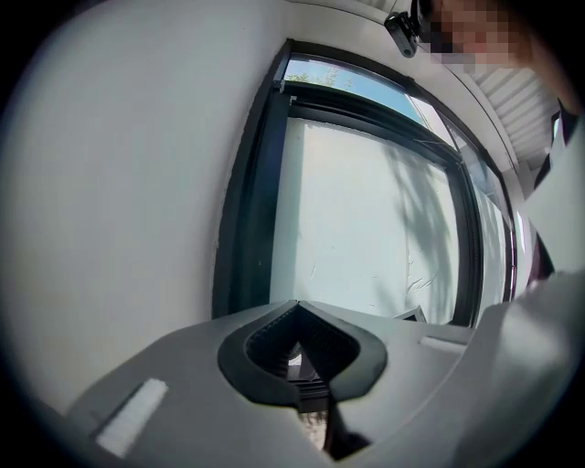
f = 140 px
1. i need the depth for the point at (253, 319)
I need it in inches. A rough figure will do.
3
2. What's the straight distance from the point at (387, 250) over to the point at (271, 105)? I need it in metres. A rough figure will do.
0.51
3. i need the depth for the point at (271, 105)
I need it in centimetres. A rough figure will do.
29
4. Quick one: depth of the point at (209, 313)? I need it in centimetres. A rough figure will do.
20
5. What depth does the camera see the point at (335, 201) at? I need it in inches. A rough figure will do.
14
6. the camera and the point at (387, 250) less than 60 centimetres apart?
Yes.
